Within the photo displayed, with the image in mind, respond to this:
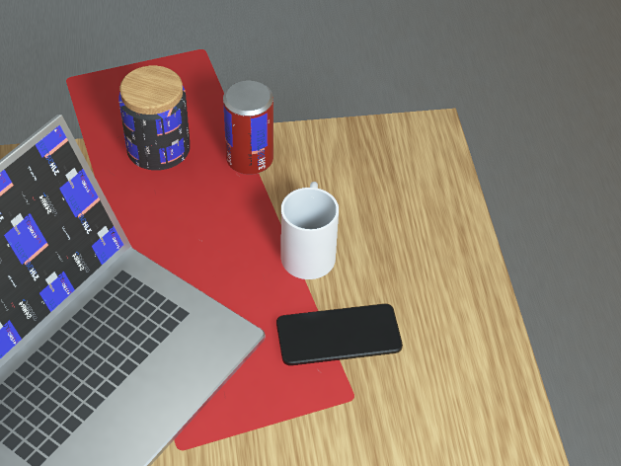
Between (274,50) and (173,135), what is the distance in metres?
1.435

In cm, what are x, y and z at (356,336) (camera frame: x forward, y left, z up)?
(132.3, -5.7, -12.6)

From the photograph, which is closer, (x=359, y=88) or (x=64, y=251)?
(x=64, y=251)

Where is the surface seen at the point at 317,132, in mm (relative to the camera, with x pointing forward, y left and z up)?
(1553, -10, 144)

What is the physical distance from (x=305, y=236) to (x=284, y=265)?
8.5 centimetres

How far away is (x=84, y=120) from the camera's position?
155.7 centimetres

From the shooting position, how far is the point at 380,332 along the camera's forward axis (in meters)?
1.327

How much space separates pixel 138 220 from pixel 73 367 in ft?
0.803

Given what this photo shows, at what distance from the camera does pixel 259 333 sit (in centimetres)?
131.7

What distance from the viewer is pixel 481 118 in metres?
2.698

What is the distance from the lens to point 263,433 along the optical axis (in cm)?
124.5

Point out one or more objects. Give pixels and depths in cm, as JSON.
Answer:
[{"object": "can", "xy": [249, 126], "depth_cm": 142.0}, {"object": "phone", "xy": [339, 334], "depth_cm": 132.4}, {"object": "mug", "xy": [309, 245], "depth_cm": 133.2}, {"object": "jar", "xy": [154, 117], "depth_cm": 141.6}]

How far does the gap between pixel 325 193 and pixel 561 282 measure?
1169 mm

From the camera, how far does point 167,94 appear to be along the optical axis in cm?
141.9

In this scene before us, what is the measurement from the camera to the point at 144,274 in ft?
4.491

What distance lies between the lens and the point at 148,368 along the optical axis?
1.281 metres

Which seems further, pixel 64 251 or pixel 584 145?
pixel 584 145

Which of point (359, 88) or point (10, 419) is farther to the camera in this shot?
point (359, 88)
